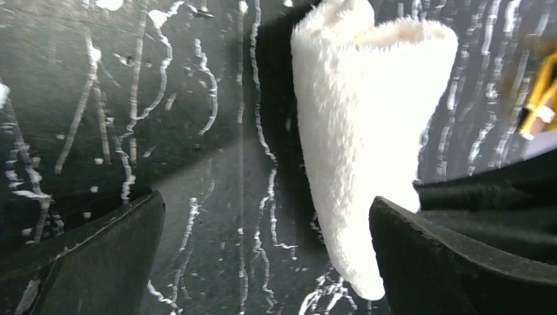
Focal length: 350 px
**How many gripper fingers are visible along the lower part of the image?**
Two fingers

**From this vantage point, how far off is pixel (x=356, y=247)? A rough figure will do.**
7 inches

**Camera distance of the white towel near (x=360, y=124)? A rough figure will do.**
6 inches

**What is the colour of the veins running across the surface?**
White

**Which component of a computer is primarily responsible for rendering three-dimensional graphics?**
The graphics processing unit (GPU)

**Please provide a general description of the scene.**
The view looks down on a dark, marble-patterned surface from a camera mounted near a gripper. A piece of soft, fluffy fabric lies folded on the right side, next to one of the gripper's fingers. Part of a yellow and black object is visible near the right edge.

